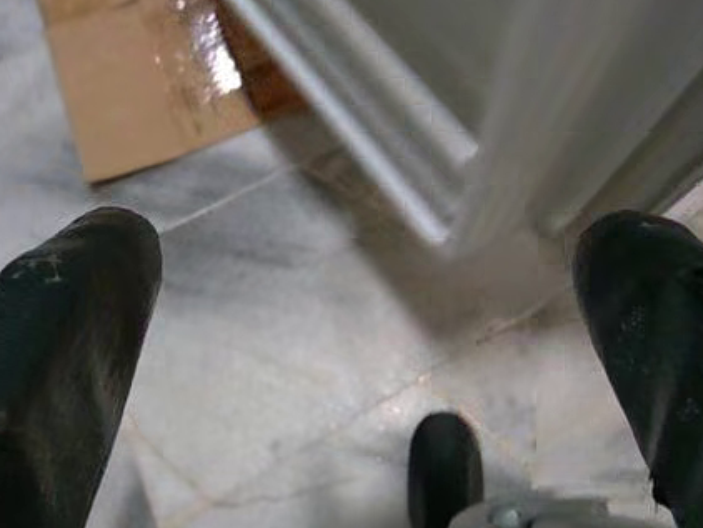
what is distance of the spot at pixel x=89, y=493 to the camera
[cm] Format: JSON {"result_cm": 7.7}
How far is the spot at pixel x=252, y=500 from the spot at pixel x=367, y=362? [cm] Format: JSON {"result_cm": 17.4}
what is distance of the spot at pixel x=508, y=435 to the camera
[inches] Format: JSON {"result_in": 26.3}
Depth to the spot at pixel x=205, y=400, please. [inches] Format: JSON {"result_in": 27.6}
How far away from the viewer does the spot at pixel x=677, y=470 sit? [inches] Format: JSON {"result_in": 3.1}
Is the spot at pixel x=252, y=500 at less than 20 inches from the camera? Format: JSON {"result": false}
